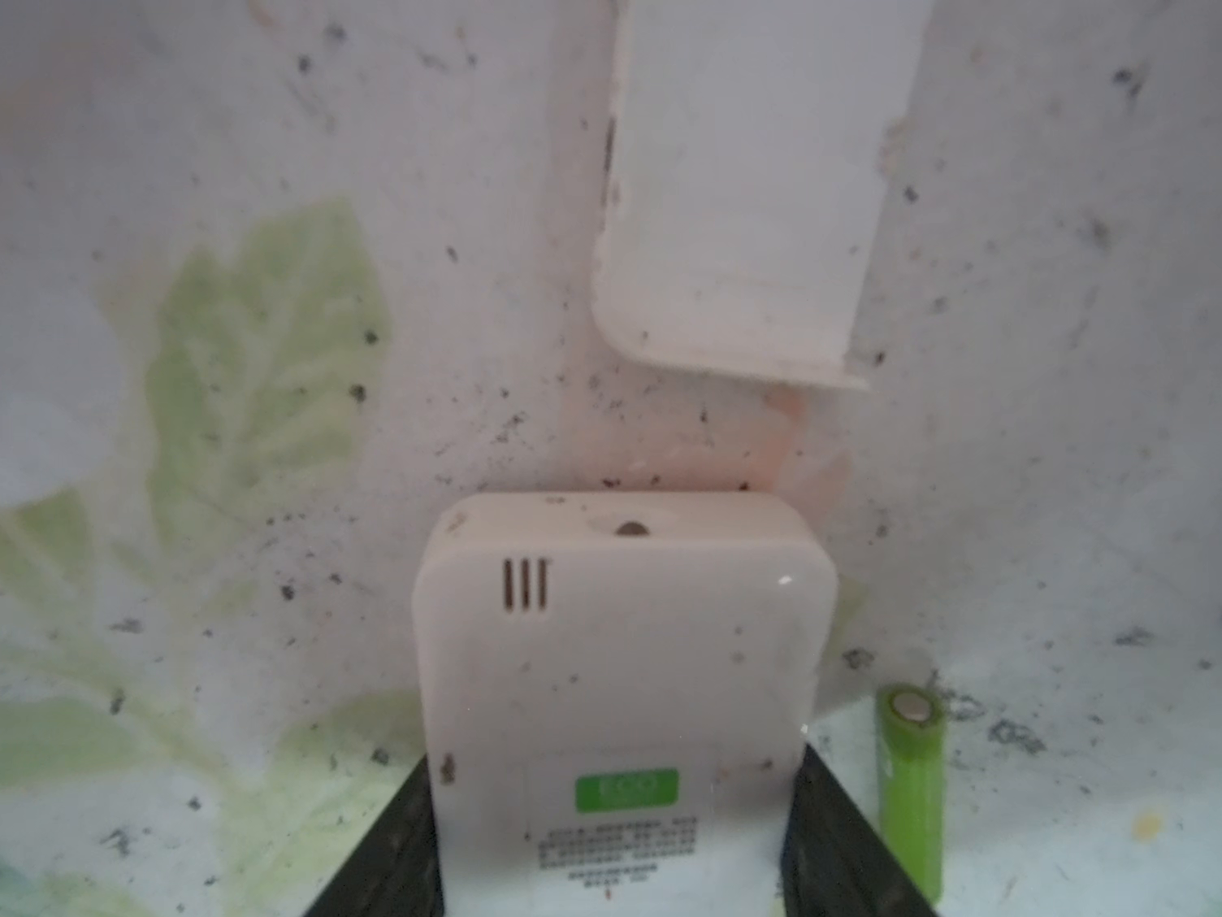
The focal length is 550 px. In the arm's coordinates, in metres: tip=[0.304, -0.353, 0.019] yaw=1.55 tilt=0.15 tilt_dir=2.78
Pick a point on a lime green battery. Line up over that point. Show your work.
Lime green battery: at (910, 785)
Spot straight below the gripper: (613, 786)
Offset right in the picture ~ 0.052 m
Offset up in the picture ~ -0.001 m
Picture right, in the arm's axes = (cos(yaw), sin(yaw)) = (cos(1.55), sin(1.55)) = (0.021, 1.000)
Picture up, in the arm's axes = (-sin(yaw), cos(yaw)) = (-1.000, 0.021)
Move = offset right * picture right + offset up * picture up = 0.052 * (0.021, 1.000) + (-0.001) * (-1.000, 0.021) = (0.002, 0.052) m
Goal = tip + move = (0.304, -0.353) + (0.002, 0.052) = (0.306, -0.301) m
Length of the move = sqrt(0.002**2 + 0.052**2) = 0.052 m
Lined up before moving (within 0.02 m)? 0.052 >= 0.02, so no
